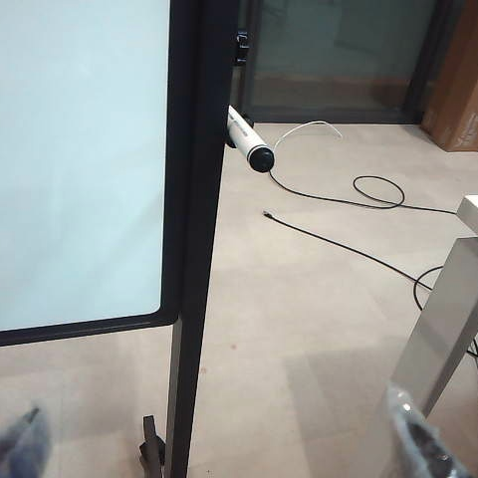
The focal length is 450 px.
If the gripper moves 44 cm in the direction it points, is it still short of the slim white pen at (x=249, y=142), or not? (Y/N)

N.

